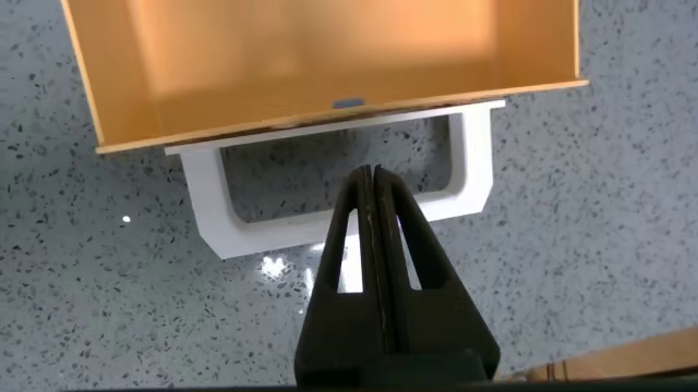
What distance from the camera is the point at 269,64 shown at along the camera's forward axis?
0.18 metres

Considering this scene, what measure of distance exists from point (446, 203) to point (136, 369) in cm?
19.6

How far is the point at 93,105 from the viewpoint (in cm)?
12.1

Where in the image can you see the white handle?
[470, 163]

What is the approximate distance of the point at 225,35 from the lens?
0.18 metres

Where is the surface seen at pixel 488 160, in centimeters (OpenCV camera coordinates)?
(7.3, -1.7, 17.6)

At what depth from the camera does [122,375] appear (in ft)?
0.65

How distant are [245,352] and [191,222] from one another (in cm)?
8.3

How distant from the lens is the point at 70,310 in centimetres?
18.8

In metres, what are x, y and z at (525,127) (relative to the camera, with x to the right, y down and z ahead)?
(0.111, -0.041, 0.213)

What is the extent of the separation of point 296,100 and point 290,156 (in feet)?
0.10

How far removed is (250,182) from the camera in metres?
0.19

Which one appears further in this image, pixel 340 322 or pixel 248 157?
pixel 248 157

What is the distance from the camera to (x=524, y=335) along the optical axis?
236 millimetres

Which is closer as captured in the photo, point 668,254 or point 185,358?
point 185,358

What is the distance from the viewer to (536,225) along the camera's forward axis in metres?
0.23

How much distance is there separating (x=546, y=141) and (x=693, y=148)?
0.11 m

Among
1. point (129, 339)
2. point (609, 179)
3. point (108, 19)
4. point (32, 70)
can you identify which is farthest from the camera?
point (609, 179)
